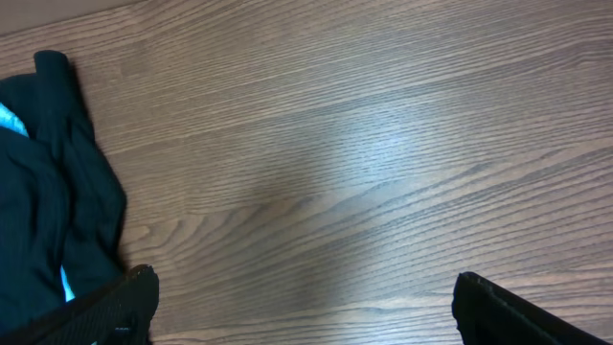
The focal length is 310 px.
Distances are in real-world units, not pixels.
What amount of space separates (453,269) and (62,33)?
0.52 m

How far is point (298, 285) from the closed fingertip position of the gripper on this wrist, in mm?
252

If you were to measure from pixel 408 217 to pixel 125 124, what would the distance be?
0.33 metres

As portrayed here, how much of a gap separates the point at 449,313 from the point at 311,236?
0.532 feet

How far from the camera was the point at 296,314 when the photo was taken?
1.087 feet

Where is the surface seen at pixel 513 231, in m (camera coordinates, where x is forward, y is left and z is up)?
(0.314, -0.210, -0.059)

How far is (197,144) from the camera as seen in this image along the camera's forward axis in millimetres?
346

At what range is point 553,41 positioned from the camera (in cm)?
31.5

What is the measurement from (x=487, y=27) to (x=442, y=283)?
0.27 m

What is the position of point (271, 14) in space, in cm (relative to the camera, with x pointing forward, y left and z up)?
(34.2, 4.0, 17.5)

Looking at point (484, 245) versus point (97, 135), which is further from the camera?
point (97, 135)

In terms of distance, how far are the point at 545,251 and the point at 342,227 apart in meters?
0.20

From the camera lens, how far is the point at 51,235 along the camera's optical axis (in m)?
0.30

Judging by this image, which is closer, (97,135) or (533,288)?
(533,288)

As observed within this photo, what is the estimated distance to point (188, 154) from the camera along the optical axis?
346mm

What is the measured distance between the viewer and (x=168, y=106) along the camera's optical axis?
13.78 inches

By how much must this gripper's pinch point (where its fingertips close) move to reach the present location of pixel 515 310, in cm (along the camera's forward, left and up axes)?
(-2.6, -4.8, 0.3)

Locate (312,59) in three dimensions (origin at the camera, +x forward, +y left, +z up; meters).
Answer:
(0.337, -0.005, 0.123)

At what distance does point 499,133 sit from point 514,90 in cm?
4.7

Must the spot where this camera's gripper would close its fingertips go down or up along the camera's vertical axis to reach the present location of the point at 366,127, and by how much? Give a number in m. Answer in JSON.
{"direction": "up", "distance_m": 0.082}

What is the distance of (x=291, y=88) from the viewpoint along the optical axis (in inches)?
13.30

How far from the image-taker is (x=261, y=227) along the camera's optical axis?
337 mm

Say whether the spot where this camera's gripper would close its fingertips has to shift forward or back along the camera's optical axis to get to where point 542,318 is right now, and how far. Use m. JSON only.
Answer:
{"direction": "back", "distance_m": 0.031}

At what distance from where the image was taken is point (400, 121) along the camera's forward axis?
1.072 ft
